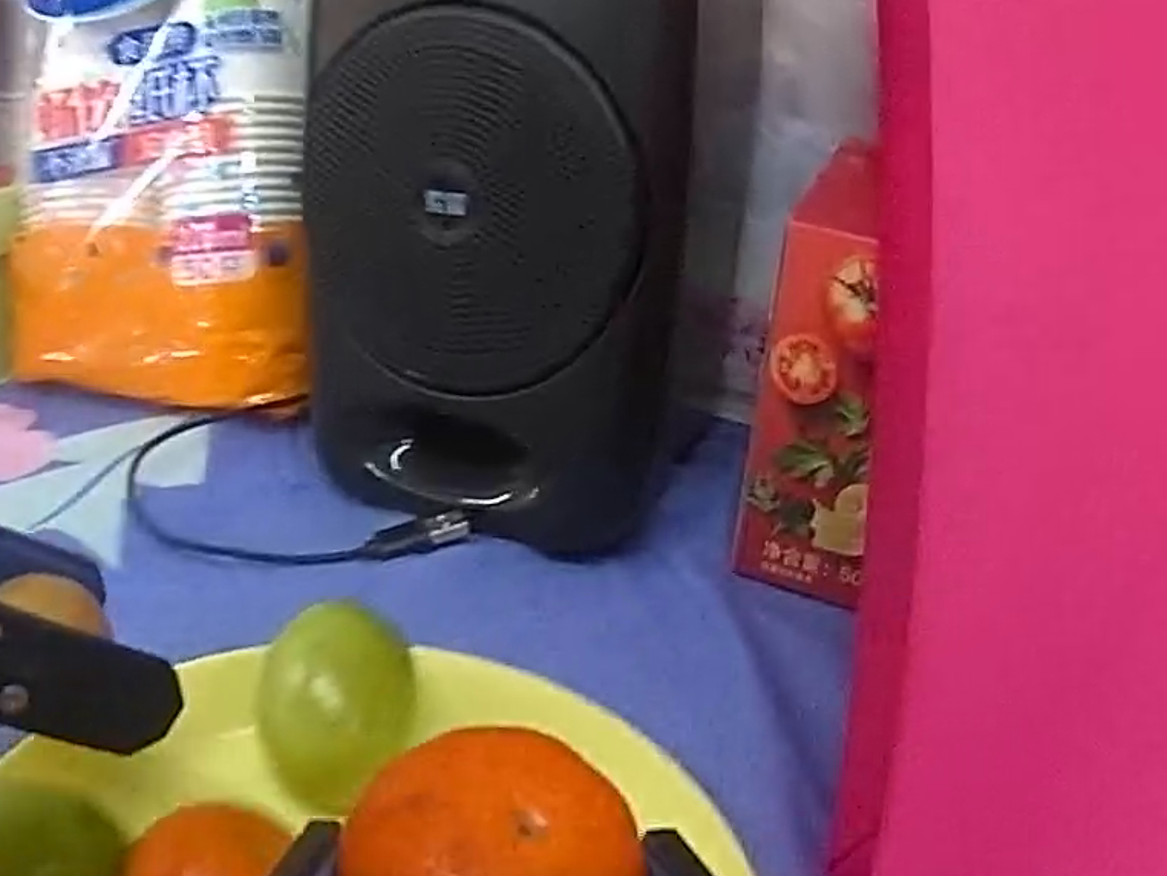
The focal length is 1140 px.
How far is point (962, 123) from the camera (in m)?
0.20
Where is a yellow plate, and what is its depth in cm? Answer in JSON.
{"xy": [215, 755], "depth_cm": 27.2}
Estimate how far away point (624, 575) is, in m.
0.35
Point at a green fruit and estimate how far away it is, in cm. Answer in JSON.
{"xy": [334, 700], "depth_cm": 24.9}
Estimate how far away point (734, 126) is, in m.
0.35
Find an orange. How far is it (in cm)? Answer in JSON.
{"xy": [487, 852], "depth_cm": 11.7}
